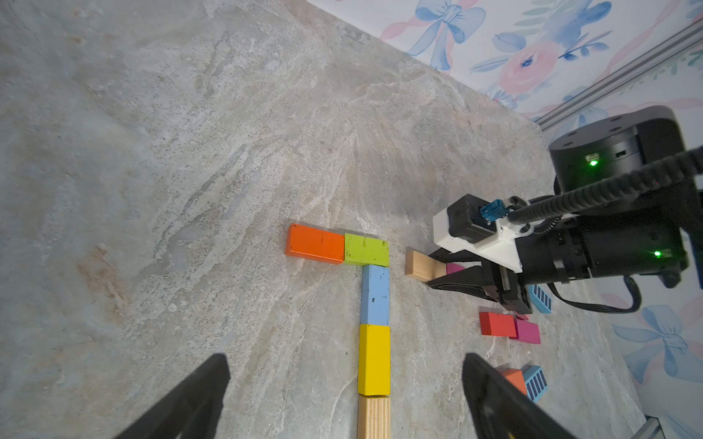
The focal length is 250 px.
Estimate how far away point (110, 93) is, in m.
0.220
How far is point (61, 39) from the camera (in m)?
0.215
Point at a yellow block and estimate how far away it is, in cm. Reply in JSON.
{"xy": [374, 336], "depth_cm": 25.5}
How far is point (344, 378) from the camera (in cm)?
24.2
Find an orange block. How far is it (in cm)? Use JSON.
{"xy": [313, 244], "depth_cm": 25.2}
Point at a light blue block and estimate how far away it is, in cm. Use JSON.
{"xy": [377, 275], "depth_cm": 27.7}
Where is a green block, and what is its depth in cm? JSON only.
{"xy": [364, 250], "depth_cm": 27.8}
